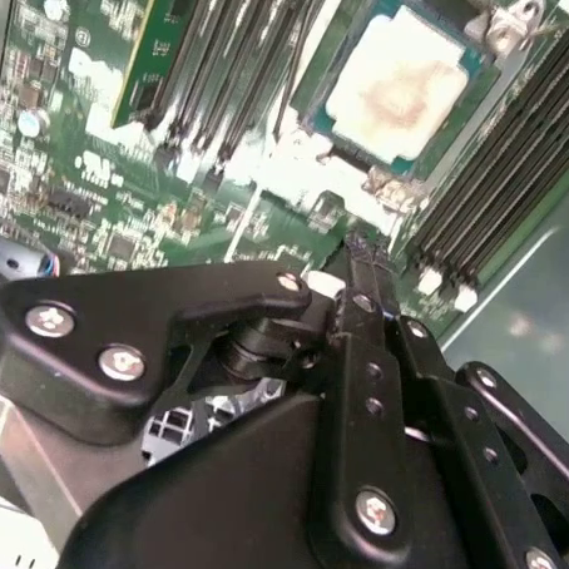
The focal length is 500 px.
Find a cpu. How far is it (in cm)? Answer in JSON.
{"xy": [400, 82], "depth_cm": 18.4}
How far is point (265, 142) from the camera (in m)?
0.204
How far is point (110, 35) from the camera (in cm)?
18.1
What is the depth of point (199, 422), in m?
0.216
